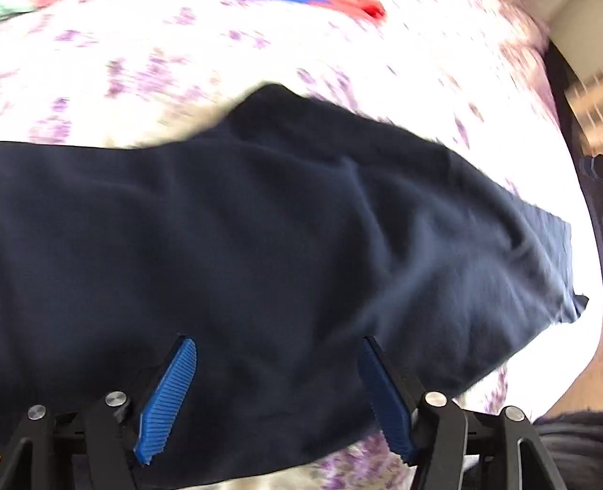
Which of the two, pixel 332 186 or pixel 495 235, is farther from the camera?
pixel 495 235

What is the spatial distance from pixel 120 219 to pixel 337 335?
14.7 centimetres

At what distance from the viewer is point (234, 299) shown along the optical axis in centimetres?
15.6

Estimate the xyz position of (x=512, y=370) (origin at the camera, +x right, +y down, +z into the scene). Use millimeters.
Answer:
(251, 138, 251)

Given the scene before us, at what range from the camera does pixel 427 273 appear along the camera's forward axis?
0.209 m

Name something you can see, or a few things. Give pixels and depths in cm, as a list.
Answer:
- dark pants (230, 251): 16.1 cm

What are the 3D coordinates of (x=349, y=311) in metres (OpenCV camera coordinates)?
(0.030, 0.041, 0.178)

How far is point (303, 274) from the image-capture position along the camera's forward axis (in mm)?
175

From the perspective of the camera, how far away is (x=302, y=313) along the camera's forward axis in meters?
0.170

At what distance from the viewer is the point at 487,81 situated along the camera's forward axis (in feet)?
1.369

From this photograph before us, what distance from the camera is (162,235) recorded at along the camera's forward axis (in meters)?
0.147

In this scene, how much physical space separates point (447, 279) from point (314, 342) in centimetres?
12.5

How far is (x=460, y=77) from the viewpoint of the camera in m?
0.356

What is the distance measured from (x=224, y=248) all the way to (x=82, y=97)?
0.562 ft

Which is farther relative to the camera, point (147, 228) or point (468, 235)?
point (468, 235)

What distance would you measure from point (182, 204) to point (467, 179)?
0.254 metres

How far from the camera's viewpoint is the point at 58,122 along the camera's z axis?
145 millimetres

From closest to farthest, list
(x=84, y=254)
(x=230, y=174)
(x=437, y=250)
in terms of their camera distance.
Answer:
(x=84, y=254), (x=230, y=174), (x=437, y=250)
